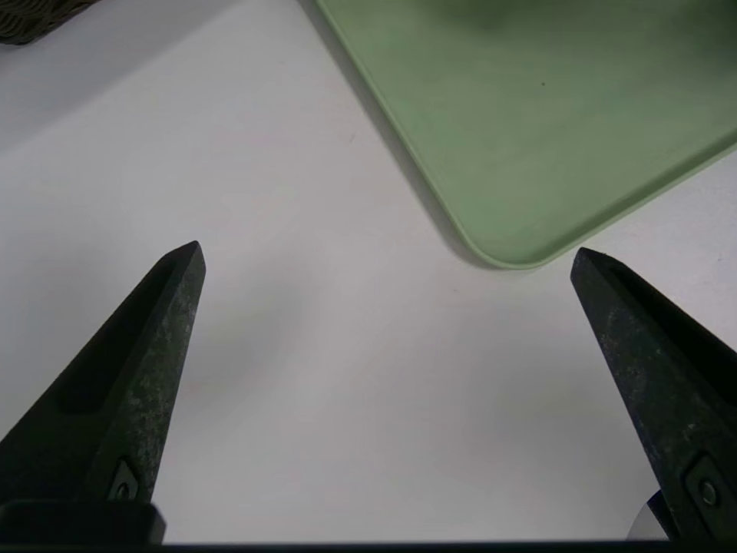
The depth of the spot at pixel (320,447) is 11.0 inches.
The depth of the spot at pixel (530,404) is 11.1 inches.
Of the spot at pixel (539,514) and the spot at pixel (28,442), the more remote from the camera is the spot at pixel (539,514).
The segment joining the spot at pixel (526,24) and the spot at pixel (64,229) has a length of 11.6 inches.
